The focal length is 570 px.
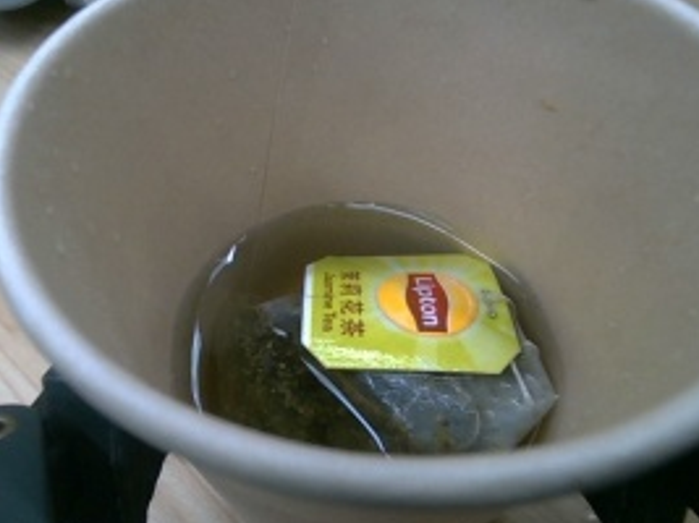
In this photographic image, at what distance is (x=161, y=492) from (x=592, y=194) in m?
0.10

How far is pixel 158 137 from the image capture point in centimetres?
6.7

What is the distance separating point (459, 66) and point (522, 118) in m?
0.01

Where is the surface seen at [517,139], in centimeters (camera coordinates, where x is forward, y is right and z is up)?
(7.7, 2.2, 1.6)

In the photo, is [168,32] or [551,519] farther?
[551,519]

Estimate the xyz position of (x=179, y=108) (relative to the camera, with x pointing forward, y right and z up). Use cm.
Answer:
(6.8, -2.1, 1.9)

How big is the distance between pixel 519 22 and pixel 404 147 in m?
0.02

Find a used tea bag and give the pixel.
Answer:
(375, 385)

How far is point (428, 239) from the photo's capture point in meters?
0.10

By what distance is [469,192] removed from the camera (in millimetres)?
87

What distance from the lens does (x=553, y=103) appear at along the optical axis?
0.07 m

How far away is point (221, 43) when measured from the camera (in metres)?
0.07

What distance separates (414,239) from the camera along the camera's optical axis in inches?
3.74

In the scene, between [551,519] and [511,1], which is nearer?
[511,1]

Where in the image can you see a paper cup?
[401, 215]

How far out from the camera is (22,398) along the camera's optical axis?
0.13 m

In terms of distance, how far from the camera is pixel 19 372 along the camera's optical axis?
0.14 m

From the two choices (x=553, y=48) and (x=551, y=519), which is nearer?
(x=553, y=48)
